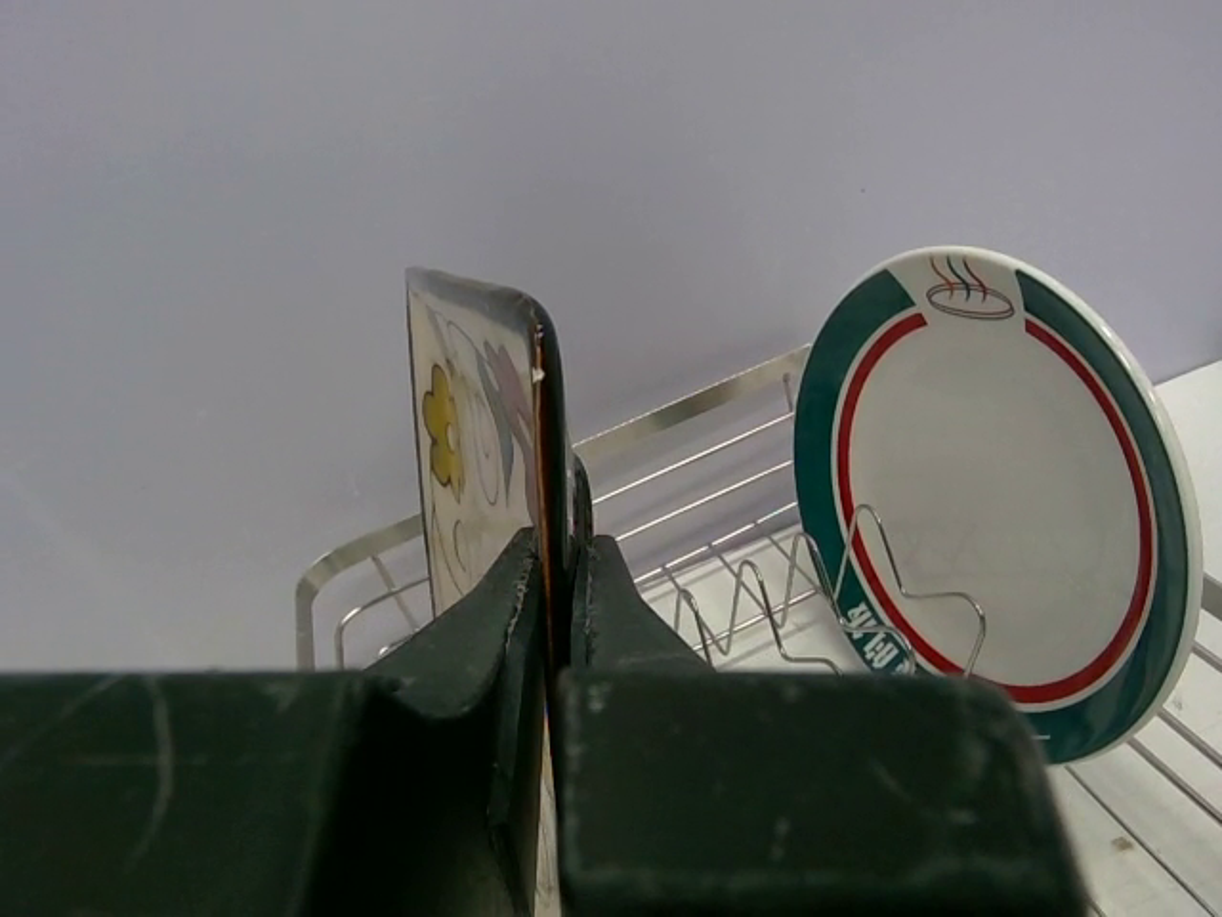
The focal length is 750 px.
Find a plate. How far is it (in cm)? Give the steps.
Position in the image: (974, 409)
Endpoints: (900, 257), (1098, 752)
Size in the image = sqrt((1098 - 900)**2 + (752 - 257)**2) = 533 px
Physical size ~ 19.0 cm
Distance = focal length * physical size / size in the image = 750 * 19.0 / 533 = 26.7 cm
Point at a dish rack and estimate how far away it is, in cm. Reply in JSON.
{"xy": [690, 478], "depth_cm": 43.1}
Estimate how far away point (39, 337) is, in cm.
30.0
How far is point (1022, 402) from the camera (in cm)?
26.7
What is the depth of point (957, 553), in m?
0.31
